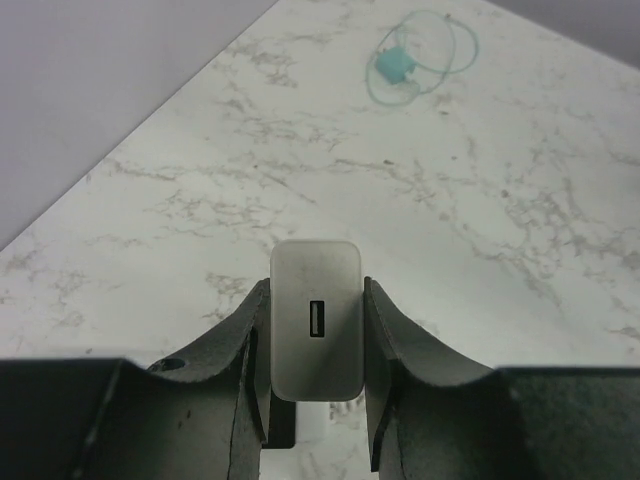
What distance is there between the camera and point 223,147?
0.54 meters

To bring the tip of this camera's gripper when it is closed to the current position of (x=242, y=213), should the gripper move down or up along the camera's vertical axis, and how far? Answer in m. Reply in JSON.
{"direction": "up", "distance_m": 0.054}

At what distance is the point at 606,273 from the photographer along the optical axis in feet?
1.61

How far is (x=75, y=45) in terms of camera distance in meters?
0.41

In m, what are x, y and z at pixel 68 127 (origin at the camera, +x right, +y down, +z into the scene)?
(-0.302, -0.134, 0.456)

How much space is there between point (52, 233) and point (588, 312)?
659mm

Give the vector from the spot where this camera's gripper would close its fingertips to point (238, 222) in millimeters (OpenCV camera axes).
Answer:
(-108, -42, 344)

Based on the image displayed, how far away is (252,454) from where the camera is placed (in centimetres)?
9.4

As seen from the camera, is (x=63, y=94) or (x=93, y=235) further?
(x=93, y=235)

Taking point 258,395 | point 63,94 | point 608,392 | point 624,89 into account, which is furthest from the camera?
point 624,89

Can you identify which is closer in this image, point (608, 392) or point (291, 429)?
point (608, 392)

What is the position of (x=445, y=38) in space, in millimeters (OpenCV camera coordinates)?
(198, -336, 645)

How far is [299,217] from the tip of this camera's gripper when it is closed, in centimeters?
35.6

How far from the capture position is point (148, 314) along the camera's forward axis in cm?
44.2

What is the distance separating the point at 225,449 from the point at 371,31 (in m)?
0.69

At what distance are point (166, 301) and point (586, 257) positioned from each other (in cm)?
52.3

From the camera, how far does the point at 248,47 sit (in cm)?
61.3

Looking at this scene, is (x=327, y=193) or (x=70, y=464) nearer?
(x=70, y=464)

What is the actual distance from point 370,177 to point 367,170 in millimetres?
12

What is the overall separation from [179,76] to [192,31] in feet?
0.21

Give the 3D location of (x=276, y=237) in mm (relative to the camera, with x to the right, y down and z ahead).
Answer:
(-61, -5, 488)

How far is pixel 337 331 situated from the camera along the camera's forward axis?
0.13 metres

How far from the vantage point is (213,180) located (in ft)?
1.69

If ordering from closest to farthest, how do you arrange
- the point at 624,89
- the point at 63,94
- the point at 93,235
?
the point at 63,94
the point at 93,235
the point at 624,89

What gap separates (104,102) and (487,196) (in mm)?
506

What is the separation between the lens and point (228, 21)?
1.925 ft

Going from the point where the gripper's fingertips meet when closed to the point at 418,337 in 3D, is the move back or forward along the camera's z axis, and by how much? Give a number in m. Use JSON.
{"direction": "back", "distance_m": 0.057}
